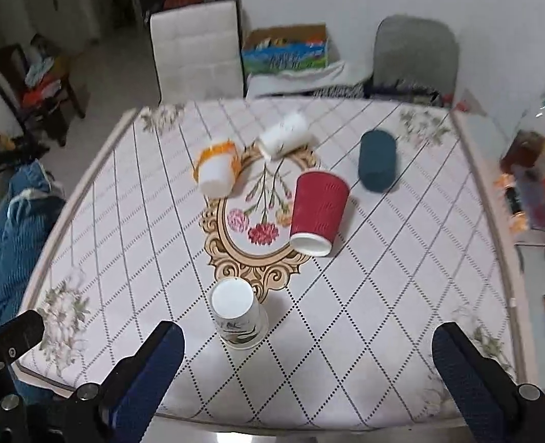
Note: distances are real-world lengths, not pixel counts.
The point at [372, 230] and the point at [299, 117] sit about 25.8 cm from each other.
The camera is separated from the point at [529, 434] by 4.3 cm.
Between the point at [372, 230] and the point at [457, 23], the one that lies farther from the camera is the point at [457, 23].
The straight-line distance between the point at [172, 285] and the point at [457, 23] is 151.0 cm.
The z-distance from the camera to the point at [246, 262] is 48.0 cm.
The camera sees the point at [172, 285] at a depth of 46.6 cm.
